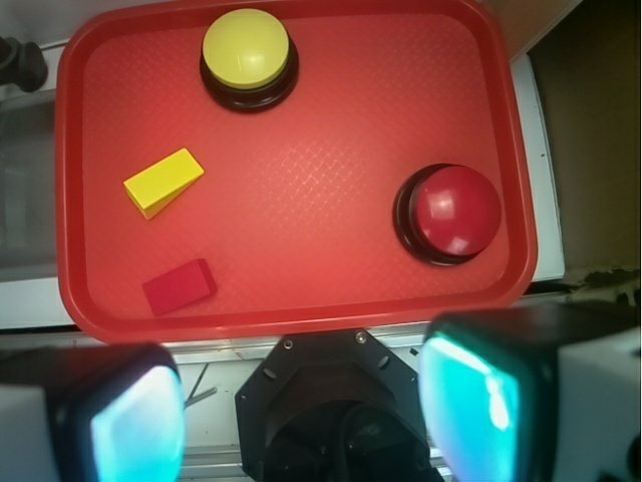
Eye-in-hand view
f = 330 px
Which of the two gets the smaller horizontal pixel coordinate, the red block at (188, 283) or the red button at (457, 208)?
The red block.
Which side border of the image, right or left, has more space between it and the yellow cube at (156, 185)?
Right.
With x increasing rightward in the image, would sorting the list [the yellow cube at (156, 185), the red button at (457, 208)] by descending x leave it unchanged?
No.
